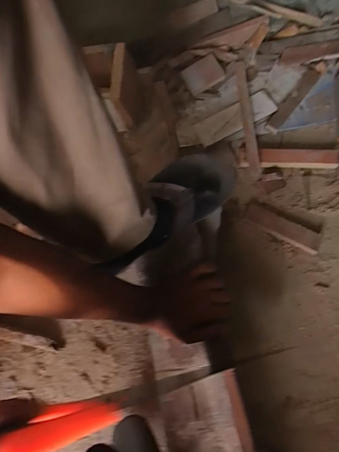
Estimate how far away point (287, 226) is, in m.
0.594
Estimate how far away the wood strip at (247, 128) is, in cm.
65.9
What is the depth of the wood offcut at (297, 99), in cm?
66.1
